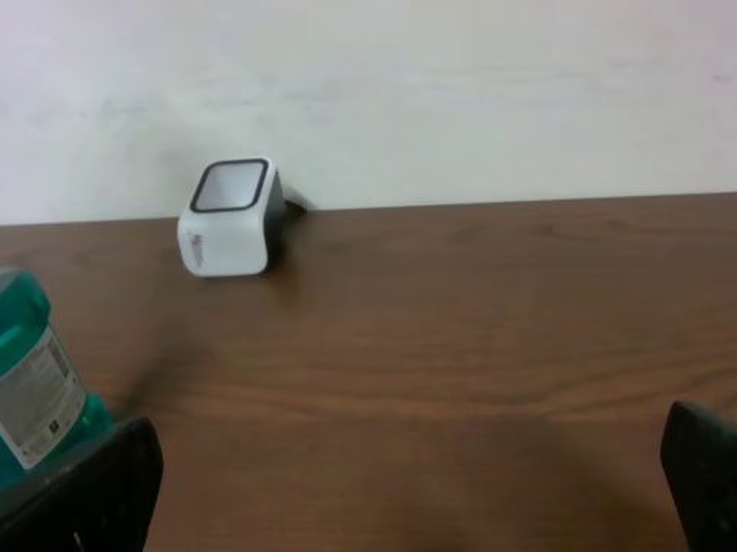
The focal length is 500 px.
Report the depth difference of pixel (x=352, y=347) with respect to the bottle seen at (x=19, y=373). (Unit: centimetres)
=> 12.6cm.
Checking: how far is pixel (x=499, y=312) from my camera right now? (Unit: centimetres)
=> 40.5cm.
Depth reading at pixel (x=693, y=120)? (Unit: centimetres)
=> 49.8cm.
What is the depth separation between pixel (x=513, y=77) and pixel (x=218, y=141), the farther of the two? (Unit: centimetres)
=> 9.2cm.
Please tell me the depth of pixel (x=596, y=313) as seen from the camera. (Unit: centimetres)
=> 38.7cm.
